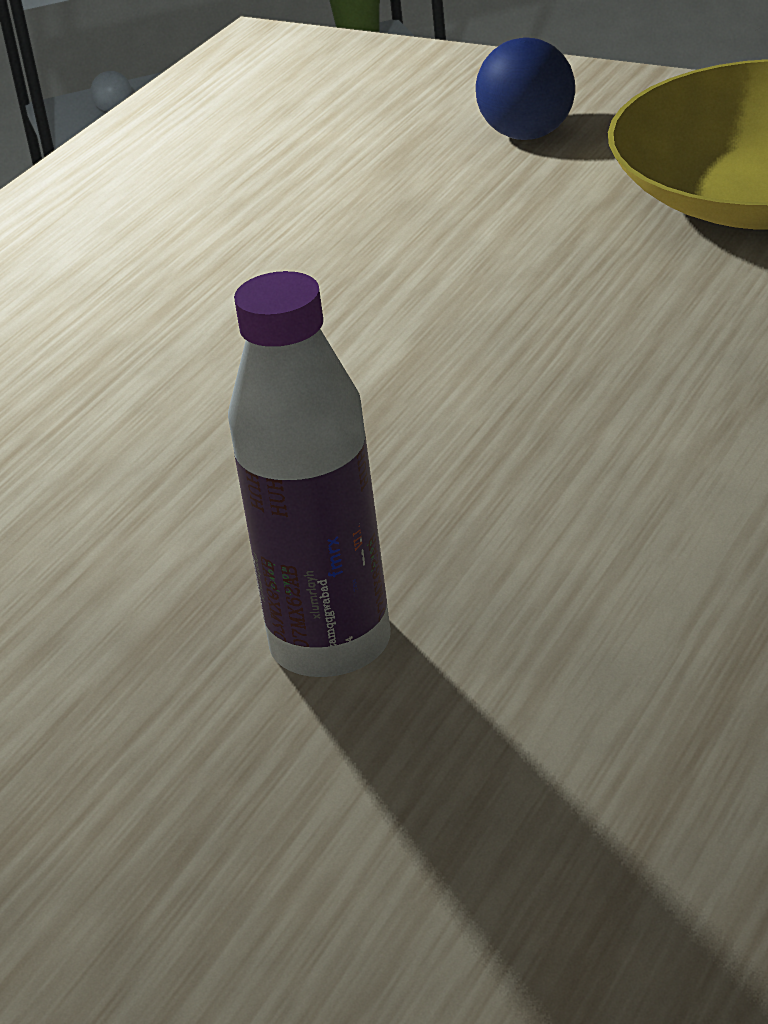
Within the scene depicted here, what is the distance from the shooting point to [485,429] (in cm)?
88.1

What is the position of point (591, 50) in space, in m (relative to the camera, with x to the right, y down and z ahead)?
(0.347, -0.771, 3.257)

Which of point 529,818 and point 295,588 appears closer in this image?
point 529,818

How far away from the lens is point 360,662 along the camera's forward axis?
0.754 meters

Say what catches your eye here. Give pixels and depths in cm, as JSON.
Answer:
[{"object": "bottle", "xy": [305, 483], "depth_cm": 70.0}]

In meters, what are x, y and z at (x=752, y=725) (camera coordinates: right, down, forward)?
(0.134, 0.077, 0.708)

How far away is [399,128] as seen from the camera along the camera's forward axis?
1.148 meters

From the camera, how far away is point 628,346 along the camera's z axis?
0.926m

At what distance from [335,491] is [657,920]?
19.0 centimetres

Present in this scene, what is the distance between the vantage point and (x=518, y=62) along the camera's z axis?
108.0cm

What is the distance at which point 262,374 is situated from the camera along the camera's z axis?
0.686m

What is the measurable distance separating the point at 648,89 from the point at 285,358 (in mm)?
463

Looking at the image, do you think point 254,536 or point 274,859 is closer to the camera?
point 274,859

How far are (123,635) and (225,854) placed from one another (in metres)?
0.136

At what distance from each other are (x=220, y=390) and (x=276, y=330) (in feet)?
0.857

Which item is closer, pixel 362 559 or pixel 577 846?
pixel 577 846

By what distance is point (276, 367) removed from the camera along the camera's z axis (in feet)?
2.241

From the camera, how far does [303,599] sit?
73.2 cm
